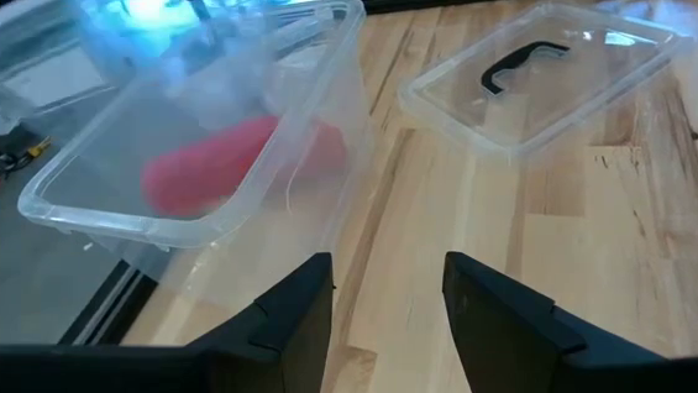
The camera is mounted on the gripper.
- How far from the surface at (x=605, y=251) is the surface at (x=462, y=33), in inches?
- Approximately 14.4 inches
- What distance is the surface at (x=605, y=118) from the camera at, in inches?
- Approximately 15.0 inches
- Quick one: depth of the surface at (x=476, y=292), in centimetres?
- Approximately 8.1 centimetres
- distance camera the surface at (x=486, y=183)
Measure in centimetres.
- Approximately 36.7 centimetres
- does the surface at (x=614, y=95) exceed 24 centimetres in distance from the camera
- Yep
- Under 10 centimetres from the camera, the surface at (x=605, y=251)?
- Nope
